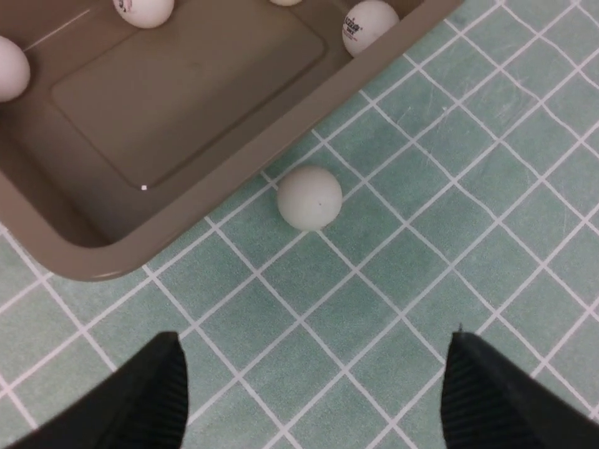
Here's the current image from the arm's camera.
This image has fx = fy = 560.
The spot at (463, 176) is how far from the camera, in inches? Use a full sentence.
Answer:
The camera is separated from the spot at (463, 176) by 15.0 in.
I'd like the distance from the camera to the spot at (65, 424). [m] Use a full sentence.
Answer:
The estimated depth of the spot at (65, 424) from the camera is 0.080 m.
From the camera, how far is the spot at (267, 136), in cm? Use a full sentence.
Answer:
The camera sees the spot at (267, 136) at a depth of 27.5 cm.
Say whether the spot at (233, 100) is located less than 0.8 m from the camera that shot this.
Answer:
Yes
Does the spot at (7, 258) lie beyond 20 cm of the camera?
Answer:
Yes
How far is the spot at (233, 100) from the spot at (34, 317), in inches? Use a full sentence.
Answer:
The distance from the spot at (233, 100) to the spot at (34, 317) is 7.2 in.
